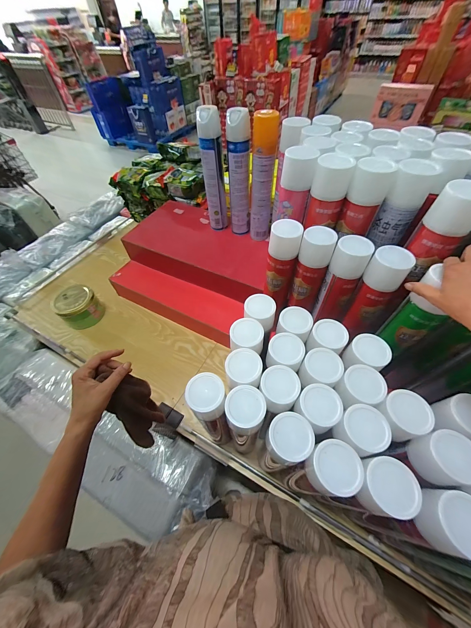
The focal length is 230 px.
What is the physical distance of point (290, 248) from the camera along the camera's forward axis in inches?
18.93

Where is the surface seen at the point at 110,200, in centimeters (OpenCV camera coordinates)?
(-105.8, -95.3, 194.8)

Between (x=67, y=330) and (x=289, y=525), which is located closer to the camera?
(x=289, y=525)

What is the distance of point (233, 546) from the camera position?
271 mm

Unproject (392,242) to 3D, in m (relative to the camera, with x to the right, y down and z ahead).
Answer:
(0.311, -0.142, 0.458)

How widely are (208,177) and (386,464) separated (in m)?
0.80

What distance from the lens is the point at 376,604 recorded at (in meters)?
0.22

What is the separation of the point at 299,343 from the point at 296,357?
0.085 ft

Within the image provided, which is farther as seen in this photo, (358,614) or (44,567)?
(44,567)

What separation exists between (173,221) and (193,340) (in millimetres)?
506

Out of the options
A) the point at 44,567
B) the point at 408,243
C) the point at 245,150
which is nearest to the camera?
the point at 44,567

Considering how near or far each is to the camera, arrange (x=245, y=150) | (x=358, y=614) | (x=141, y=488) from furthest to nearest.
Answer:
(x=141, y=488) > (x=245, y=150) > (x=358, y=614)

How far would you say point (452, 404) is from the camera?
346mm

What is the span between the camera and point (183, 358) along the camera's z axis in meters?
0.80

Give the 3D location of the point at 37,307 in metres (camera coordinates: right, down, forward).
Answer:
(-0.827, -0.028, 0.963)

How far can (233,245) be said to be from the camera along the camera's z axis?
874mm

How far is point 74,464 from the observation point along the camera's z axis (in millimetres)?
356

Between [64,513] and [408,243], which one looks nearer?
[64,513]

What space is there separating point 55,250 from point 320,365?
2.06 metres

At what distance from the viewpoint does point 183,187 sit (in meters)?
0.94

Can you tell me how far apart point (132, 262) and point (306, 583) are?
0.99 metres

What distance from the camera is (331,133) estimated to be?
48.8 centimetres

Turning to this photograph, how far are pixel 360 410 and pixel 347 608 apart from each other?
19.7 centimetres
